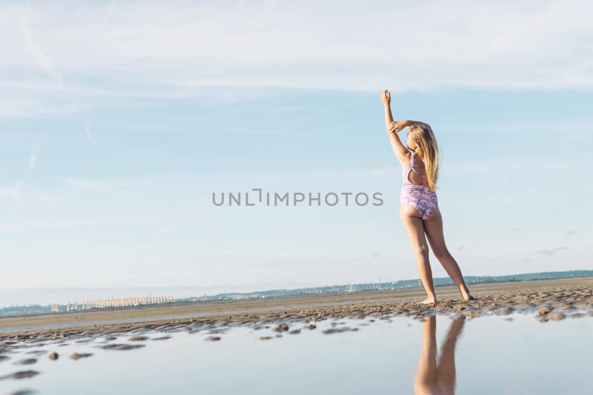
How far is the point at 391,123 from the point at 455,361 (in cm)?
544

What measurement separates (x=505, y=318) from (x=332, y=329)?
1862 millimetres

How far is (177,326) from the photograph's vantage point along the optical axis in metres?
7.61

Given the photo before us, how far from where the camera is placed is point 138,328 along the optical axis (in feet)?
26.1

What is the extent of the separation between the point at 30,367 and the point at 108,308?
2310 inches

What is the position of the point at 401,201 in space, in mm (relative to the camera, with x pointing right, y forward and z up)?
(1700, 7746, -66)

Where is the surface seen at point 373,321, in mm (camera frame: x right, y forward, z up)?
(971, 6043, -1572)

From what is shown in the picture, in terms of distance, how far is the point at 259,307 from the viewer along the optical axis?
20.2 metres

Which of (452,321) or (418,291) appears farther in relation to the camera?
(418,291)

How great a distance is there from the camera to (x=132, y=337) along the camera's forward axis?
6.40 metres

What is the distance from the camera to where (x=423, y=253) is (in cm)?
738

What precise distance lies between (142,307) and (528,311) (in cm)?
5961

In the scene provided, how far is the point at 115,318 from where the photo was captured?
17.6 meters

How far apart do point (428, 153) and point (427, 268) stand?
180 cm

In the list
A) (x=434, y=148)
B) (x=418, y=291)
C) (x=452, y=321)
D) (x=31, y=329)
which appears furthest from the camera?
(x=418, y=291)

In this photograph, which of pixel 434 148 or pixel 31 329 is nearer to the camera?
pixel 434 148

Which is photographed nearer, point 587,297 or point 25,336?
point 587,297

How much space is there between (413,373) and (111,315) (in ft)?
70.1

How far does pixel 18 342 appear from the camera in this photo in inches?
288

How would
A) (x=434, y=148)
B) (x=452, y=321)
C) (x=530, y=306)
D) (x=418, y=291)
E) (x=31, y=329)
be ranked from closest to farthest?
(x=452, y=321), (x=530, y=306), (x=434, y=148), (x=31, y=329), (x=418, y=291)

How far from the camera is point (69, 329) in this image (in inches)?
368

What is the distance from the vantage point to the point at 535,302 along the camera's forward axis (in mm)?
6836

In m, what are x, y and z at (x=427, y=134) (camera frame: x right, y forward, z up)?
(2.07, 7.54, 1.00)
